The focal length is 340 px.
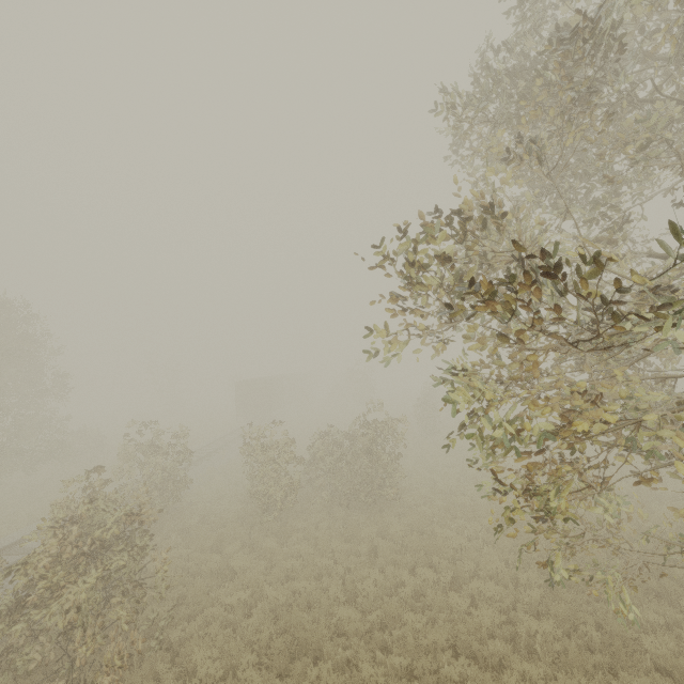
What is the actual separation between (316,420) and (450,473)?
22140 millimetres

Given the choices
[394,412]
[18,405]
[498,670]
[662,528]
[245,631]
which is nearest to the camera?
[498,670]

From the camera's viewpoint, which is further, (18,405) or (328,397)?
(328,397)

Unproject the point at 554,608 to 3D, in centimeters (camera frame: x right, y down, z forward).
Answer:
(499, 627, 804)

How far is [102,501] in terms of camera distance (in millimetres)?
8875

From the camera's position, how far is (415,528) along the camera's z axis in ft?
42.7

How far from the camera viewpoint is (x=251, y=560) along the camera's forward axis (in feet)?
37.9

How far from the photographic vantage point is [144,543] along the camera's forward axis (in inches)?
340

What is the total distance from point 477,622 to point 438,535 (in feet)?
11.7

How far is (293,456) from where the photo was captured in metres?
13.9

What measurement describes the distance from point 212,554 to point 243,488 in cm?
727

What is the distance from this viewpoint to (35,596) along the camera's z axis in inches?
267

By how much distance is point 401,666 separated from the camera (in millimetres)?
7453

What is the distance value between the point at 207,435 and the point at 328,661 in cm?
2934

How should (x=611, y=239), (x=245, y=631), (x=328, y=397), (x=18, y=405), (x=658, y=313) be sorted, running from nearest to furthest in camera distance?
1. (x=658, y=313)
2. (x=611, y=239)
3. (x=245, y=631)
4. (x=18, y=405)
5. (x=328, y=397)

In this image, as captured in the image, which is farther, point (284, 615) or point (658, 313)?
point (284, 615)

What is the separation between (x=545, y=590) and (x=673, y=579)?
352cm

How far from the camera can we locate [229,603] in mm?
9180

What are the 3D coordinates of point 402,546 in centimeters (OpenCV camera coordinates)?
(218, 740, 1237)

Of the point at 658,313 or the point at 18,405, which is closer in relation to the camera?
the point at 658,313

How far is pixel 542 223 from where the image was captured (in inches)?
162
